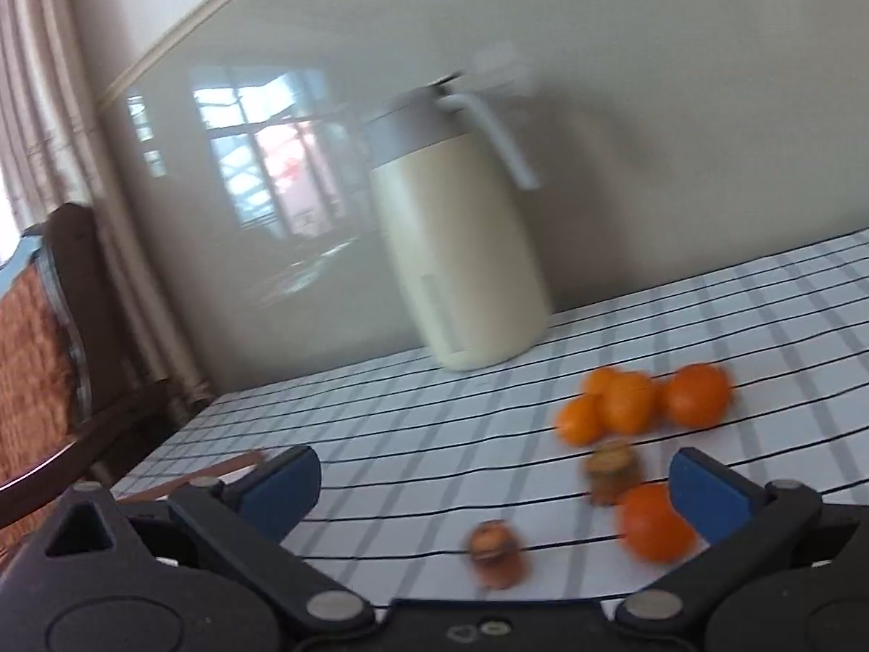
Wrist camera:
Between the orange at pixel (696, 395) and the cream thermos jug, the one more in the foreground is the orange.
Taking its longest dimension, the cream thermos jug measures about 11 inches.
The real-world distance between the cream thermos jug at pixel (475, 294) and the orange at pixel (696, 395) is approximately 10 inches.
